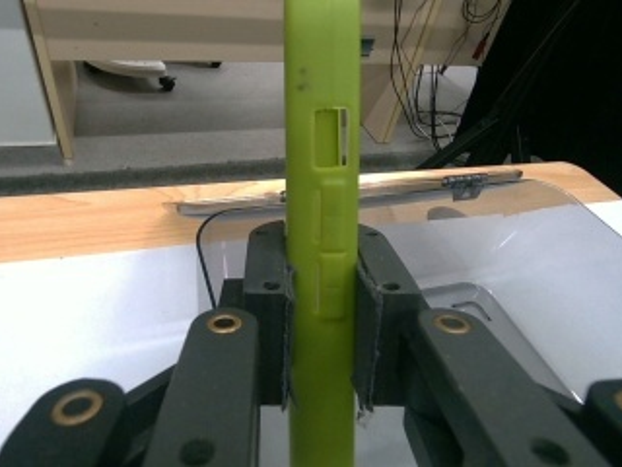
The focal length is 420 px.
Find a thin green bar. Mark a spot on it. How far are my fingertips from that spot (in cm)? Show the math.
Where the fingertips would meet: pixel (307, 261), depth: about 11.4 cm
Thin green bar: pixel (323, 37), depth: about 8.2 cm
Forward = object depth - fingertip depth = 8.2 - 11.4 = -3.2 cm
Right of the fingertips: about 0.1 cm
Down from the fingertips: about -4.6 cm
Distance = sqrt(forward^2 + right^2 + down^2) = sqrt((-3.2)^2 + 0.1^2 + (-4.6)^2) = 5.6 cm
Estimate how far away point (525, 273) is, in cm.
29.2
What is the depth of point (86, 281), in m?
0.283
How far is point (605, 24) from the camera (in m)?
1.108
